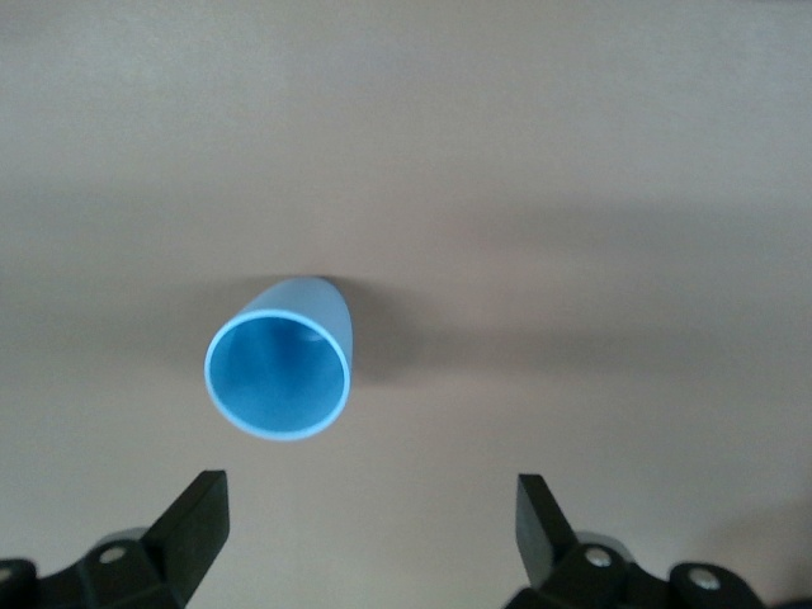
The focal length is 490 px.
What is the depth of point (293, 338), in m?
0.357
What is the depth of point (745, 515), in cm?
42.2
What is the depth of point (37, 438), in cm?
40.0
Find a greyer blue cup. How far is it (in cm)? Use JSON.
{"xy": [277, 367], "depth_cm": 32.7}
